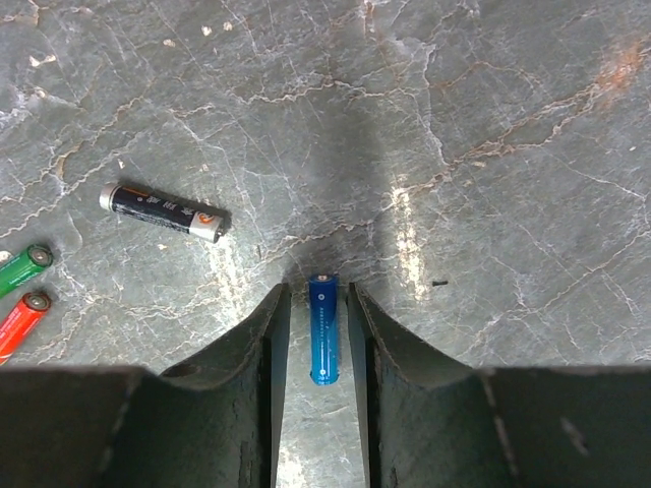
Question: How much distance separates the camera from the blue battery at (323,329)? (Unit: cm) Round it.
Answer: About 15 cm.

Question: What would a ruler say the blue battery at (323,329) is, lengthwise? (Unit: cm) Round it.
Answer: I'd guess 4 cm.

